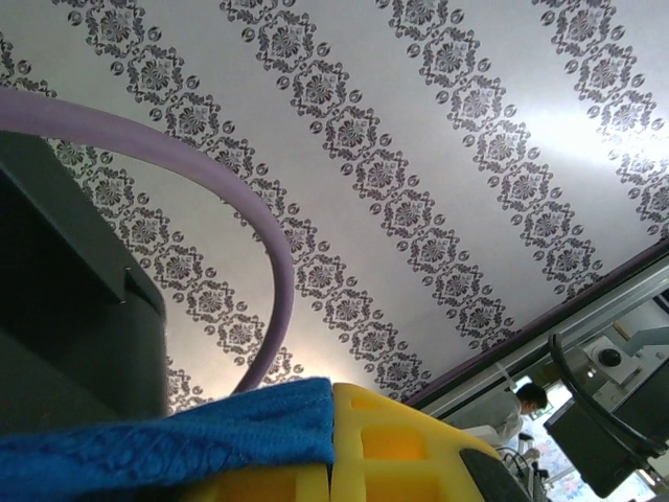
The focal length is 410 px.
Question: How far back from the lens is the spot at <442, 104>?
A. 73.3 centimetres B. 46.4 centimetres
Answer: B

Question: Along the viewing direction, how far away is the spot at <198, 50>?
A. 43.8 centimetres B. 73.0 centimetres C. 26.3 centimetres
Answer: A

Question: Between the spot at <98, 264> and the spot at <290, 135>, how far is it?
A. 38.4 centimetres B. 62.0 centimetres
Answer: A

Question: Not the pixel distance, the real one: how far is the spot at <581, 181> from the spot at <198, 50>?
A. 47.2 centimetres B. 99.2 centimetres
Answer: A

